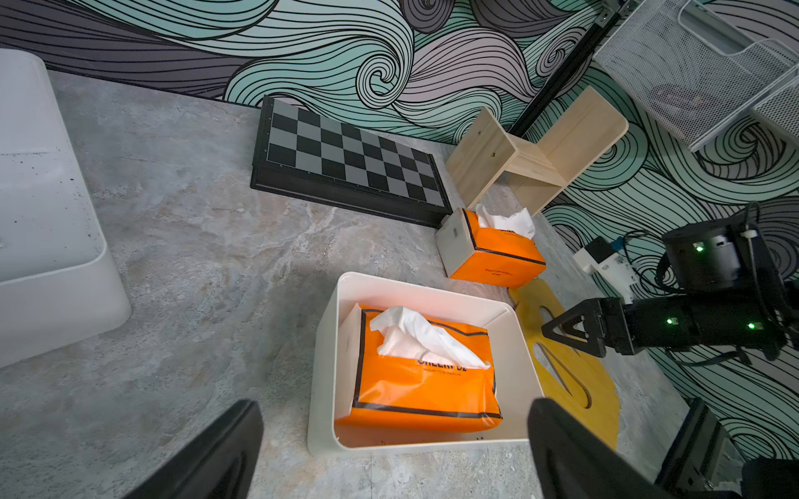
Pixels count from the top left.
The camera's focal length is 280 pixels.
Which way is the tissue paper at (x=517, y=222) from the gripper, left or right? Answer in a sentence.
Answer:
Measured against the claw, the tissue paper at (x=517, y=222) lies right.
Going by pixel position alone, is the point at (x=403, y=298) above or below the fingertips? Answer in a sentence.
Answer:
The point at (x=403, y=298) appears above the fingertips in the picture.
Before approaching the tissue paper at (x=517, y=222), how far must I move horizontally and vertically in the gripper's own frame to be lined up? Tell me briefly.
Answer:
You'd move 0.196 metres to the right and 0.071 metres down.
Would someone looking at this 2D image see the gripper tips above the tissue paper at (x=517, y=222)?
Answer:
No.
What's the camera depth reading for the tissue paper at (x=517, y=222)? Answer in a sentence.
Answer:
The distance between the lens and the tissue paper at (x=517, y=222) is 0.446 metres.
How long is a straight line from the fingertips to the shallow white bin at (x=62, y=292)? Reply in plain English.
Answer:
Straight-line range from the fingertips to the shallow white bin at (x=62, y=292): 0.223 metres.
